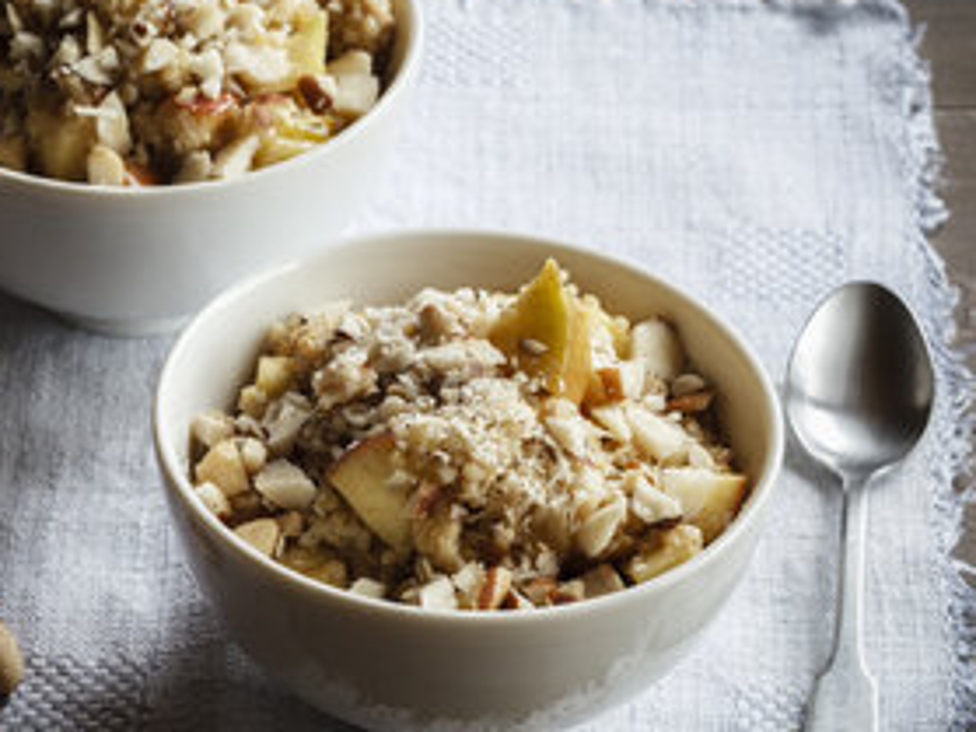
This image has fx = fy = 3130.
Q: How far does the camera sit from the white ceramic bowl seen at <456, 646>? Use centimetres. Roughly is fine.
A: 64
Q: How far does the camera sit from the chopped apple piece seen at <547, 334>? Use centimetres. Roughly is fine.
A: 68
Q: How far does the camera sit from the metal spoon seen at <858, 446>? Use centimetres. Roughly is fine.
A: 76
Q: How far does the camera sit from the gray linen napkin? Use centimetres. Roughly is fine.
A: 76
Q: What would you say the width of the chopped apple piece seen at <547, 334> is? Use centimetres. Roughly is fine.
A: 2
